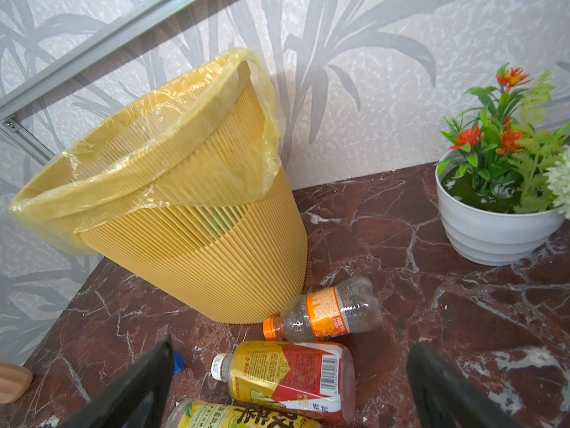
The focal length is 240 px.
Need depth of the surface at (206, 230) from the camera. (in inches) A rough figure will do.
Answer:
The surface at (206, 230) sits about 9 in away.
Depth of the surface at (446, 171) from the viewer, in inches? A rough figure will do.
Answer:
Roughly 12 in from the viewpoint.
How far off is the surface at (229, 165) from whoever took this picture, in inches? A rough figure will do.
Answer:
About 9 in from the camera.
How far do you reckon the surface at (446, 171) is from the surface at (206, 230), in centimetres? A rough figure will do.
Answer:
Estimated: 30 cm.
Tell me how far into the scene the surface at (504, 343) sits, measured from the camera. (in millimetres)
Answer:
259 mm, roughly.
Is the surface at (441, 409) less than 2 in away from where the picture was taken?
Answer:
nope
